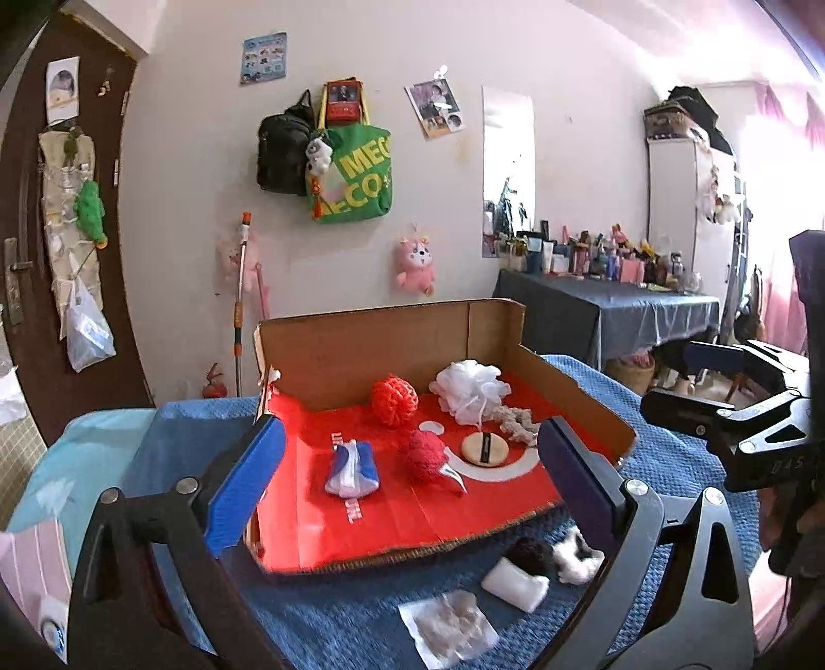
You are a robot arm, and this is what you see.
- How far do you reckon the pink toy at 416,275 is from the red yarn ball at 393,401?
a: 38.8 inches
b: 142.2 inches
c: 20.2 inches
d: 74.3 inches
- a
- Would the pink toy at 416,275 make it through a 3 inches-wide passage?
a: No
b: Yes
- a
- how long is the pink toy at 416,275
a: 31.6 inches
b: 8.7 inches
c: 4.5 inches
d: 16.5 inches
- b
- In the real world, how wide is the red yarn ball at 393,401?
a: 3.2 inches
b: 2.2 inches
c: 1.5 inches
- b
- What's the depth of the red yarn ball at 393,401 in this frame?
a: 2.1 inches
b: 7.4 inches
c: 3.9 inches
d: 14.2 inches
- d
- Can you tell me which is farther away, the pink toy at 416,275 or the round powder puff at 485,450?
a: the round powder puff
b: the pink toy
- b
